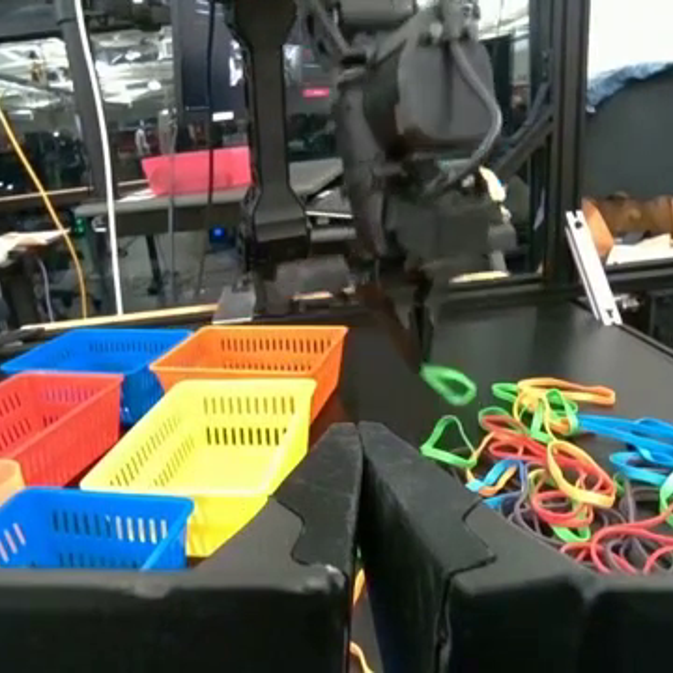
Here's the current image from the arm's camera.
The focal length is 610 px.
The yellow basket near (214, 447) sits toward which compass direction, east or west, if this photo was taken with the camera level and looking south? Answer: East
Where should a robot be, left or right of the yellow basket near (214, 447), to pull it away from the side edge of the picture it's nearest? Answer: Right
